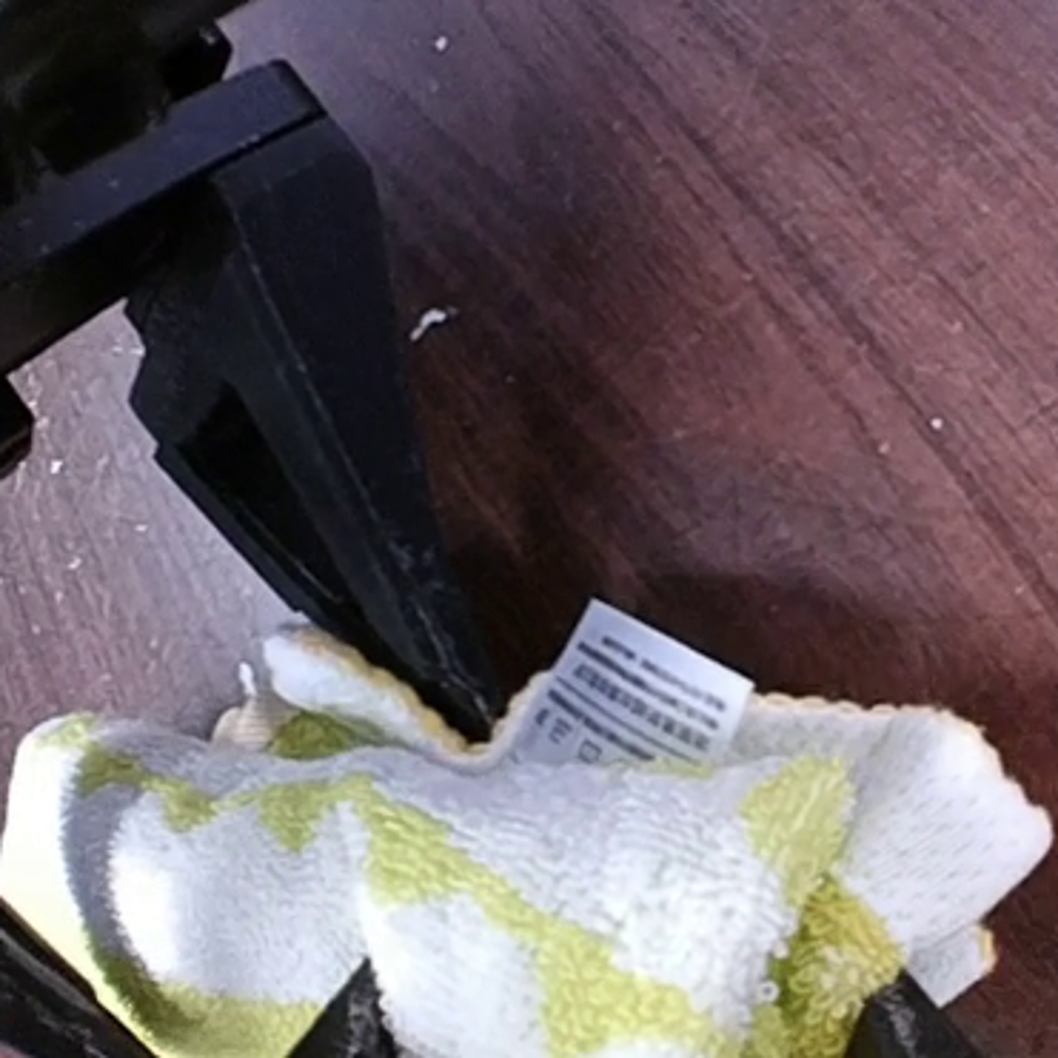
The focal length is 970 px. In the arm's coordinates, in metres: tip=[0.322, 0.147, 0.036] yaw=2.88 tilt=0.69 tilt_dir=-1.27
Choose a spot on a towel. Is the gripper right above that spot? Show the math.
Towel: at (628, 959)
Where the gripper would land: (628, 994)
Gap right in the image ≈ 0.011 m
Gap up in the image ≈ 0.014 m
Image right, in the arm's axes = (cos(yaw), sin(yaw)) = (cos(2.88), sin(2.88)) = (-0.966, 0.259)
Image up, in the arm's axes = (-sin(yaw), cos(yaw)) = (-0.259, -0.966)
Move = gap right · image right + gap up · image up = 0.011 · (-0.966, 0.259) + 0.014 · (-0.259, -0.966) = (-0.014, -0.011) m
Goal = tip + move = (0.322, 0.147) + (-0.014, -0.011) = (0.308, 0.136) m
Length of the move = √((-0.014)² + (-0.011)²) = 0.018 m
Lined up (within 0.02 m)? 0.018 < 0.02, so yes
